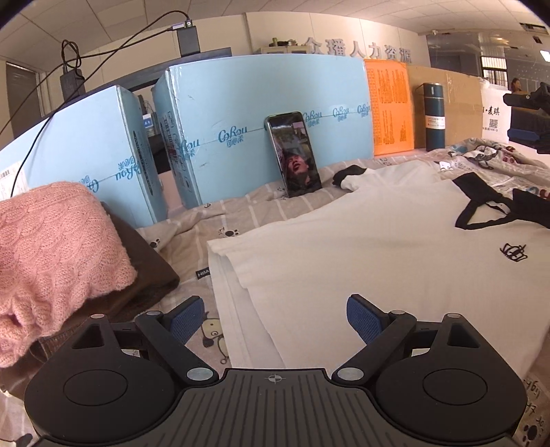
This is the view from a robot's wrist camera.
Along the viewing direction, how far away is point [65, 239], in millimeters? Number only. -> 180
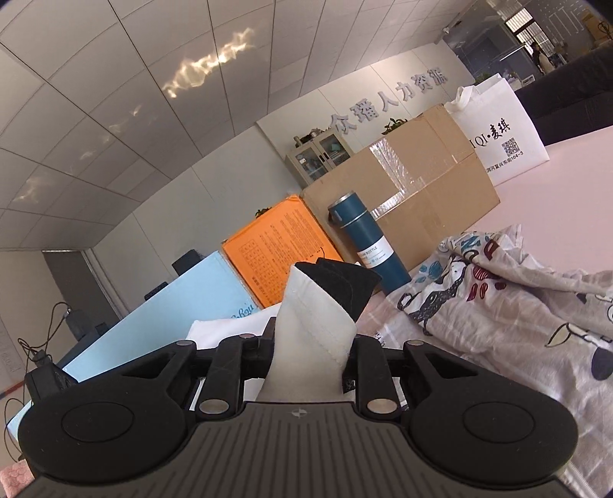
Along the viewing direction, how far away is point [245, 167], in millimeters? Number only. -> 4059
